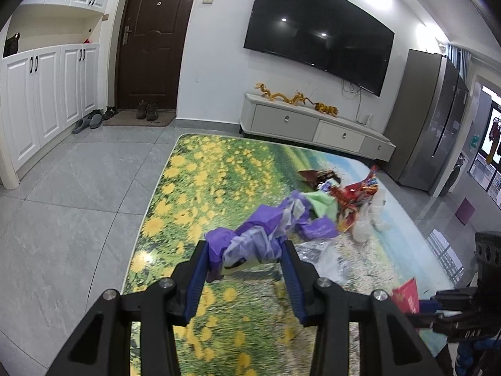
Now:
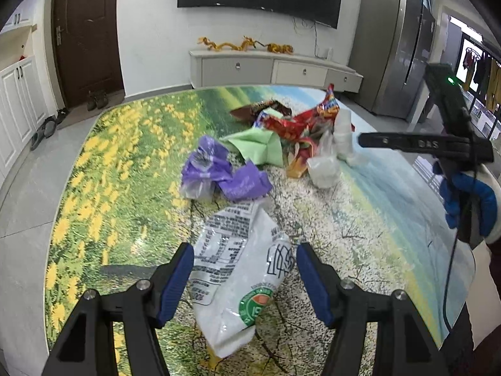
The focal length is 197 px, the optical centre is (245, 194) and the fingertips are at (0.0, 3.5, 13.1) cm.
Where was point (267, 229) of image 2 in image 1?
[334, 258]
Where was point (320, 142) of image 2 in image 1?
[360, 209]
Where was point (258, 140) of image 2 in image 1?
[323, 201]
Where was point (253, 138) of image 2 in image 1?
[320, 199]
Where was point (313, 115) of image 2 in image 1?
[359, 189]
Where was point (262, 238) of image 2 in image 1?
[329, 263]
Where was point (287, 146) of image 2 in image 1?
[340, 209]
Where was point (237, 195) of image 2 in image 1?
[316, 235]
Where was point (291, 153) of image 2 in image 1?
[341, 214]
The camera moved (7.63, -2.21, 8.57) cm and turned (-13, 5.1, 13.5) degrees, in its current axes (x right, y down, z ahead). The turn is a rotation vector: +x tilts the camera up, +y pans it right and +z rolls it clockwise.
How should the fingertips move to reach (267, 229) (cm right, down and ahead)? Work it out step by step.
Same point in image 1: (334, 258)
Lens distortion: too large to triangulate
Estimated depth: about 12.9 cm
Right of the camera = (x - centre x) * depth / focal length = (267 - 245) * 12.9 / 197 = 1.4 cm
Down from the camera = (y - centre y) * depth / focal length = (229 - 194) * 12.9 / 197 = 2.3 cm
Offset = (right, down, depth) - fingertips = (1.4, 2.3, 12.9) - (0.0, 3.5, 13.1) = (1.4, -1.2, -0.2) cm
Between the fingers? maybe
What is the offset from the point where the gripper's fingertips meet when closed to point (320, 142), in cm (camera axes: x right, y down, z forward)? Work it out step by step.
Same point in image 1: (360, 209)
Lens distortion: too large to triangulate
Estimated depth: about 23.7 cm
Right of the camera: about 9.7 cm
Down from the camera: about -6.7 cm
Offset = (right, down, depth) - fingertips = (9.7, -6.7, 23.7) - (0.0, 3.5, 13.1) = (9.7, -10.2, 10.6) cm
Between the fingers? no
